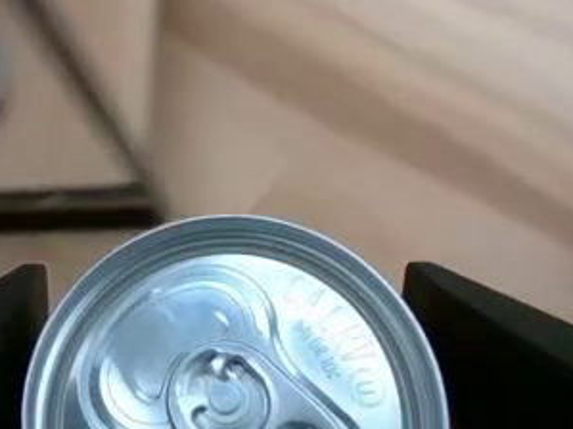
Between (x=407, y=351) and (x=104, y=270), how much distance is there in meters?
0.04

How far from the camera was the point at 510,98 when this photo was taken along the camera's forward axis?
0.27 meters

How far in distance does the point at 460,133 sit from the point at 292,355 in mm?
199

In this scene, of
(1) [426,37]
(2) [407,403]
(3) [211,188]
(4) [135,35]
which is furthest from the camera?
(1) [426,37]

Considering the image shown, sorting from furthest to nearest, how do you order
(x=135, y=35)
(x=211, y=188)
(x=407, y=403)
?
1. (x=211, y=188)
2. (x=135, y=35)
3. (x=407, y=403)

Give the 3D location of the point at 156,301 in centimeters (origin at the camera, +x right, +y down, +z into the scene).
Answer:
(-1.9, 1.2, 8.8)

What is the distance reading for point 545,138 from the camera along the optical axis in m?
0.26

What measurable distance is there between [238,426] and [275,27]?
0.23 meters

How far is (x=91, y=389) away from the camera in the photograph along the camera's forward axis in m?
0.08

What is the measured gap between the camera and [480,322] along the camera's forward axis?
3.59 inches

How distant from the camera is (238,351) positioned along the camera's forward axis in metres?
0.09

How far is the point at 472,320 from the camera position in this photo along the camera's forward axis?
93 millimetres

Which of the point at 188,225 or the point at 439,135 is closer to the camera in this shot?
the point at 188,225

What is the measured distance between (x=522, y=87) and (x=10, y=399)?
0.24m

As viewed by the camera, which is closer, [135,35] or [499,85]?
[135,35]

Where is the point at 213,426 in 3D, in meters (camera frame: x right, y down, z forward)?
(-0.010, 0.027, 0.082)

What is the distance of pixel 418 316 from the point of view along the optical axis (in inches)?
4.20

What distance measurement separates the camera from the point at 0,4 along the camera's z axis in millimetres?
247

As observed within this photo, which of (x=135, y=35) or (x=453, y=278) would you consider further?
(x=135, y=35)

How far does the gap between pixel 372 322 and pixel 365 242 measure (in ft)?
0.54

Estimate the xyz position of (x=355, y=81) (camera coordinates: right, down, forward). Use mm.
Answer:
(29, -58, 276)

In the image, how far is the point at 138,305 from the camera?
0.09 meters

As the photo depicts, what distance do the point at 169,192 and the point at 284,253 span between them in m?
0.18
